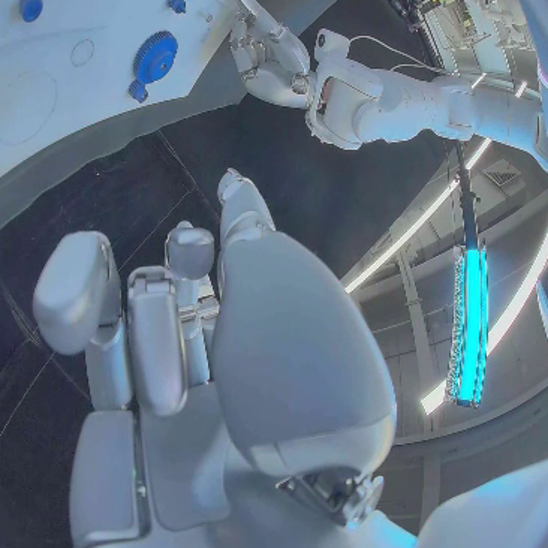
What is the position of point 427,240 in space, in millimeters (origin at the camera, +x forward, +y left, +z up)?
(2671, -2409, 375)

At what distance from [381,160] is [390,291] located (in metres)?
1.96

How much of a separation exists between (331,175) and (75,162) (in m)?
1.17

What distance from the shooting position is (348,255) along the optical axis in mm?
1390

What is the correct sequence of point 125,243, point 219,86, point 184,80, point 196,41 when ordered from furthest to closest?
point 125,243 → point 219,86 → point 184,80 → point 196,41

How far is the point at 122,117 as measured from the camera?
0.665ft

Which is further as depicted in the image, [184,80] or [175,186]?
[175,186]

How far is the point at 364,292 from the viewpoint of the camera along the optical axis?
2894mm

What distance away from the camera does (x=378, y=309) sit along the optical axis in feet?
9.03

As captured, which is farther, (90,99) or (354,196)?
(354,196)

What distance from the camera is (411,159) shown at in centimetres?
115.4

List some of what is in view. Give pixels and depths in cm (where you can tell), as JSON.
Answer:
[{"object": "board", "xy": [27, 95]}, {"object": "gear", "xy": [157, 54], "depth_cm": 14.7}]

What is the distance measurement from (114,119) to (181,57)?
0.12 meters

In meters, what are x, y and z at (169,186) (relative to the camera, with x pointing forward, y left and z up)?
(0.699, 0.409, 0.279)

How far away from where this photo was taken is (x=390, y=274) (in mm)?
2701

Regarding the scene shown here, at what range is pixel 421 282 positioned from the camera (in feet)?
8.66

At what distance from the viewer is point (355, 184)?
45.87 inches

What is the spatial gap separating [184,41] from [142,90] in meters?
0.08
